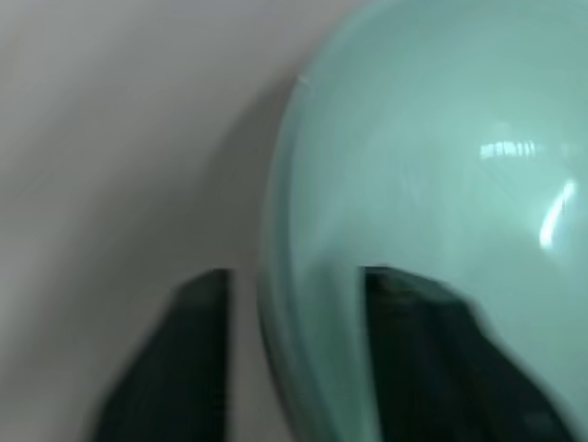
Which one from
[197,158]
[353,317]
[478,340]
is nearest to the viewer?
[478,340]

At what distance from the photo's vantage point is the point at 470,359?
7.1cm

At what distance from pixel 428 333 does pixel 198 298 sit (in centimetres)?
3.4

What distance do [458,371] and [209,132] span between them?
0.316 feet

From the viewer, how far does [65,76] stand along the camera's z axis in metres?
0.14

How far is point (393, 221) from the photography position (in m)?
0.13

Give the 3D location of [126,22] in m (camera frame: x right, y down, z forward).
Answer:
(-0.047, -0.056, 0.148)

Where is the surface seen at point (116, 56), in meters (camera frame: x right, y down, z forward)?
(-0.049, -0.045, 0.143)

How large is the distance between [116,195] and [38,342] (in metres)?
0.04

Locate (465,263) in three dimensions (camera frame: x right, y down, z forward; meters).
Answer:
(0.043, 0.011, 0.140)

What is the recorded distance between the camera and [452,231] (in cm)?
14.2

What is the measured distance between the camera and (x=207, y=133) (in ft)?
0.47

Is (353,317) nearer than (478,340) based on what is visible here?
No

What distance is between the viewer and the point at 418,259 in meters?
0.13

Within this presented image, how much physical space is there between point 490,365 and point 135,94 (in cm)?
11.0

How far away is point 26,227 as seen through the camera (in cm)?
11.7

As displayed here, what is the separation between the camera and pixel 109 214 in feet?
0.41

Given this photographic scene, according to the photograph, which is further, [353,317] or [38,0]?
[38,0]

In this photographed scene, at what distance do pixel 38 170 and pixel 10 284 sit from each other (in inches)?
1.14

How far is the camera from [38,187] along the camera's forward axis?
122mm

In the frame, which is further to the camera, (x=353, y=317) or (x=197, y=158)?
(x=197, y=158)

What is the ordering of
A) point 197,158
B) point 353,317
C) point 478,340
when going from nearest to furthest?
point 478,340 → point 353,317 → point 197,158

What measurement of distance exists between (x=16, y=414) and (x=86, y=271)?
3.3 centimetres
